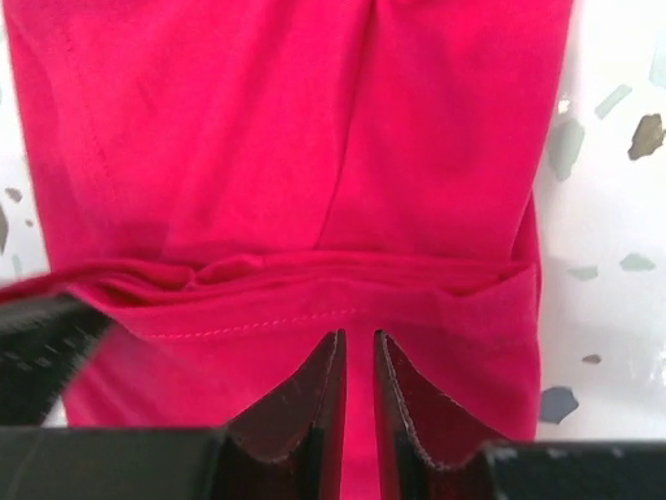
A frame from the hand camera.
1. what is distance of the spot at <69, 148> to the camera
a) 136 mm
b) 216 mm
b)
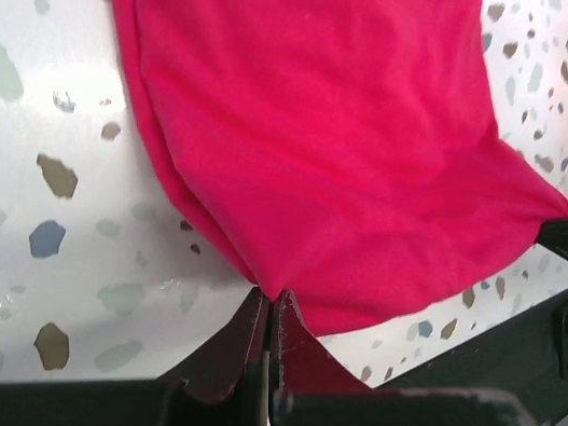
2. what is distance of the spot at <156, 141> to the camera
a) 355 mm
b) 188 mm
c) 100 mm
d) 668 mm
b)
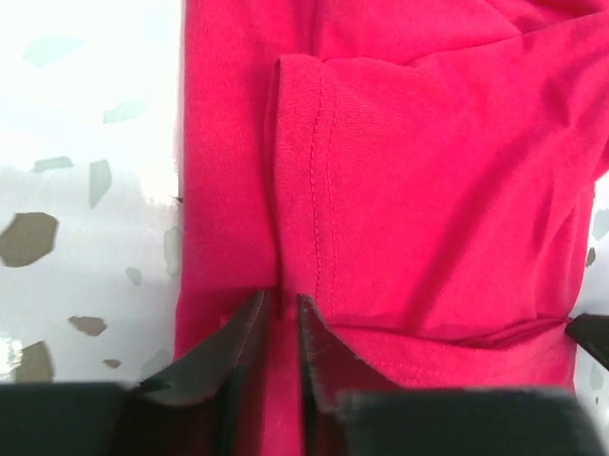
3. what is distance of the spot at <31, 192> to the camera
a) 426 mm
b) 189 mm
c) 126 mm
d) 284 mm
c)
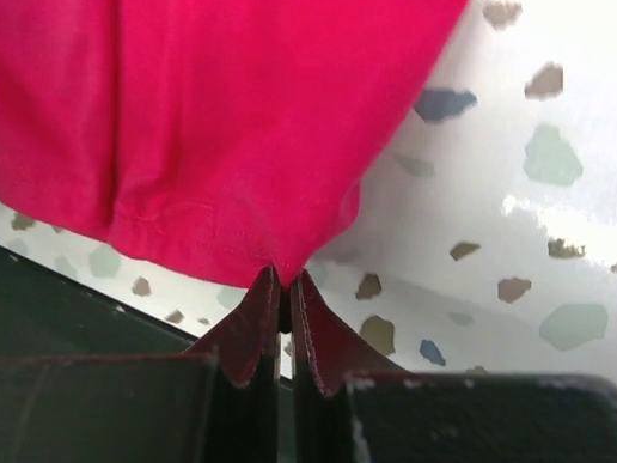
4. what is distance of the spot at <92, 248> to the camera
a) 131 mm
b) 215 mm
b)
